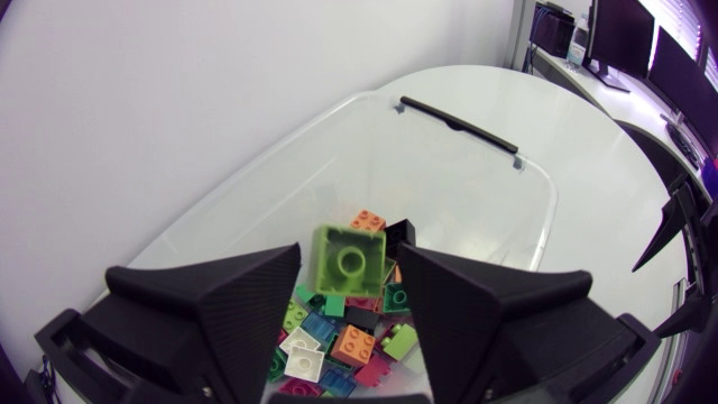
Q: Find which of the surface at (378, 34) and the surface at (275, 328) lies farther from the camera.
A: The surface at (378, 34).
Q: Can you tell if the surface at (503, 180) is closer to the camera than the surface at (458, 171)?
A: Yes.
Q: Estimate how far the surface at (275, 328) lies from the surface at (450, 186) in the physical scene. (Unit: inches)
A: 7 inches.
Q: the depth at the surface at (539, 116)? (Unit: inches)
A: 19 inches.
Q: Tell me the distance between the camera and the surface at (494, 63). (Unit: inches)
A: 44 inches.
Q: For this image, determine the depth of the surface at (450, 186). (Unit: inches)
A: 8 inches.
